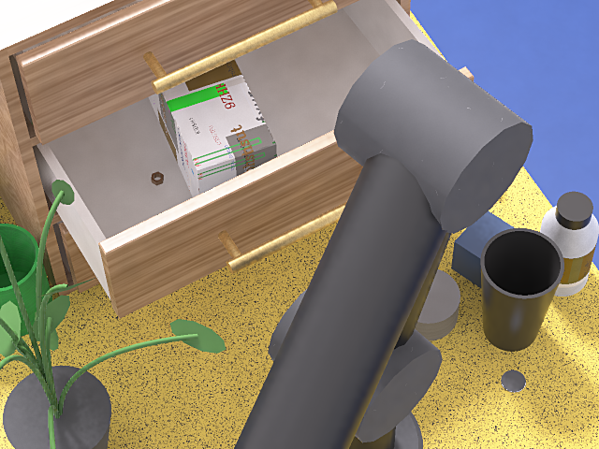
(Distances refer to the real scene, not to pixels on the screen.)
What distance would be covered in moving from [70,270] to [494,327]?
36.6 centimetres

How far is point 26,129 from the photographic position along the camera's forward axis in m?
1.225

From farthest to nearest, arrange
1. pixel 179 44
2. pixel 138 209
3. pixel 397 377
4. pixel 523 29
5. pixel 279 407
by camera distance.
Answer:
pixel 523 29 > pixel 138 209 > pixel 179 44 > pixel 397 377 > pixel 279 407

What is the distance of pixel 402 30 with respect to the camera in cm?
134.1

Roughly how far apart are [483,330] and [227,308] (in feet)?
0.730

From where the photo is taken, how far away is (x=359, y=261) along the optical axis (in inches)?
39.24

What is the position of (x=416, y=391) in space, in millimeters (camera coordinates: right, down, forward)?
(86, 122, 1183)

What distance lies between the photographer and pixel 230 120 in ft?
4.215

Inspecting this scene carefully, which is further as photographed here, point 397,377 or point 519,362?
point 519,362

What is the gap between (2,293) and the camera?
1.341 meters

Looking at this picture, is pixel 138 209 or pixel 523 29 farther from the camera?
pixel 523 29

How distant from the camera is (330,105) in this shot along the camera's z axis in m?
1.383

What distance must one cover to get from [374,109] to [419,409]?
1.373 feet

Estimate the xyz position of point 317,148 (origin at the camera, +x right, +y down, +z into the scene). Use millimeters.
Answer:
(14, -58, 1242)

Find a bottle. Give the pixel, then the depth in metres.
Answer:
(573, 238), 1.350 metres

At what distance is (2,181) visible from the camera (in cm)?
142.5

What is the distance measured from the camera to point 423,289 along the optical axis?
3.611 ft

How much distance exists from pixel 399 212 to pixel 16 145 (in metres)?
0.376
